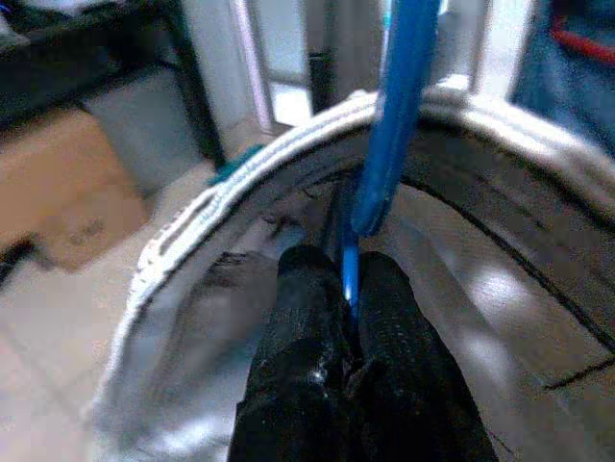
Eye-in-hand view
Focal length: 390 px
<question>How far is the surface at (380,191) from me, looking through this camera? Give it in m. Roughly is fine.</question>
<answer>0.08 m</answer>
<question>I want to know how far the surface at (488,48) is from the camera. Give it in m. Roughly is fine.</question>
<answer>0.72 m</answer>
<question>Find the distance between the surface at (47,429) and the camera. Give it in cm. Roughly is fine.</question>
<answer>88 cm</answer>
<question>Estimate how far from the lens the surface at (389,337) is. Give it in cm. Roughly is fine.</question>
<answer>7 cm</answer>
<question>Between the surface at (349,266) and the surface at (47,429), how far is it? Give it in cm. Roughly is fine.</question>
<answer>110 cm</answer>
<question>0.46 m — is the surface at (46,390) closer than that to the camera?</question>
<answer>no</answer>
